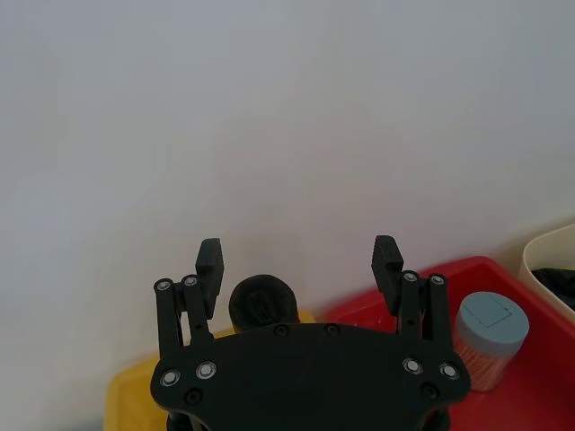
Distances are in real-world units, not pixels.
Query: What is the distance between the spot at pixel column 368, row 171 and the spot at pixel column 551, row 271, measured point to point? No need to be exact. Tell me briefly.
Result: approx 263 millimeters
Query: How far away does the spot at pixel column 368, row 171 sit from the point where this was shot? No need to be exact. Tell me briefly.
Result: Roughly 262 millimeters from the viewpoint.
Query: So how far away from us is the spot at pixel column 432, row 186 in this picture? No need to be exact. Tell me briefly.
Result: Depth: 289 millimeters.
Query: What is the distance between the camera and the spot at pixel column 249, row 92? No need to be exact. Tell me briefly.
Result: That's 208 millimeters.
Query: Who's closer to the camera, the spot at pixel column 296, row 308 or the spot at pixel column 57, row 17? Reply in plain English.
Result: The spot at pixel column 57, row 17, by the look of it.
